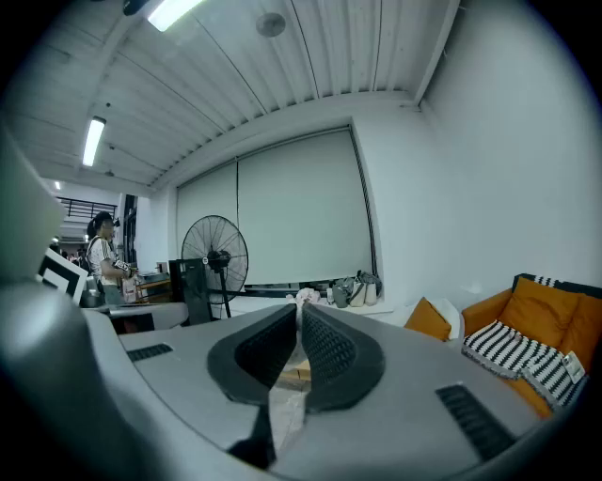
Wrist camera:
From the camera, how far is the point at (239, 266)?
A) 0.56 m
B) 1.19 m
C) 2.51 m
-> B) 1.19 m
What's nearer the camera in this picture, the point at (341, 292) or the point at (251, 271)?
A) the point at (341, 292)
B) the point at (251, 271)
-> A) the point at (341, 292)
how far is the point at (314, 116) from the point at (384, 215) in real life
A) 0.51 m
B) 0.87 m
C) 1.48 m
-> C) 1.48 m
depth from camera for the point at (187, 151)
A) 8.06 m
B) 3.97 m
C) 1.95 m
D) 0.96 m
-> C) 1.95 m
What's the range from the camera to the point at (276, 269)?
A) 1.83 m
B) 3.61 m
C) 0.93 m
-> A) 1.83 m
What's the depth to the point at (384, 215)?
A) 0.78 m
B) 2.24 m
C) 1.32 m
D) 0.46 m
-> C) 1.32 m
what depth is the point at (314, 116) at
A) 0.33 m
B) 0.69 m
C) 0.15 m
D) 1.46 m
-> D) 1.46 m
